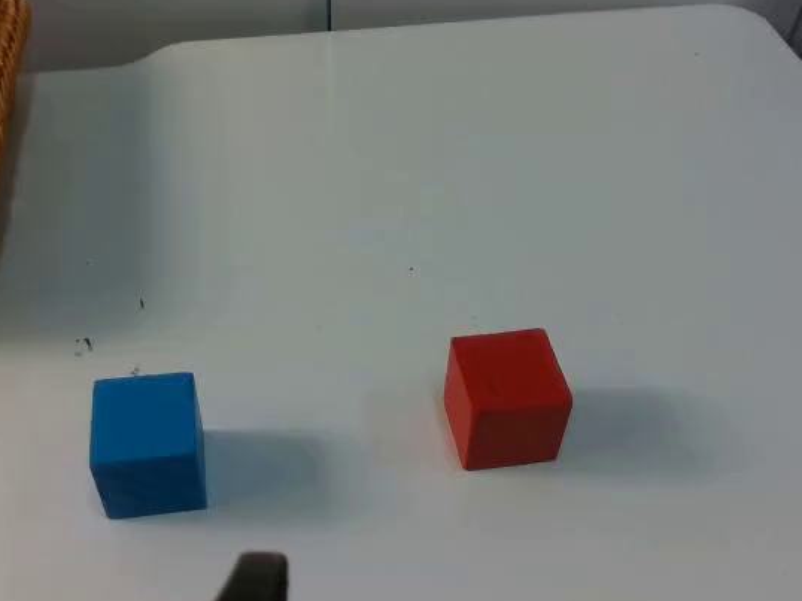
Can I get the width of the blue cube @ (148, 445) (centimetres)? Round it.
5 cm
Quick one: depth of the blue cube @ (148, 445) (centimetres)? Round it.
42 cm
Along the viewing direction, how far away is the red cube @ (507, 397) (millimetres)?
435 mm
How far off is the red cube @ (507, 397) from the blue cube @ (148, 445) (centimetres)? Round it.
17 cm
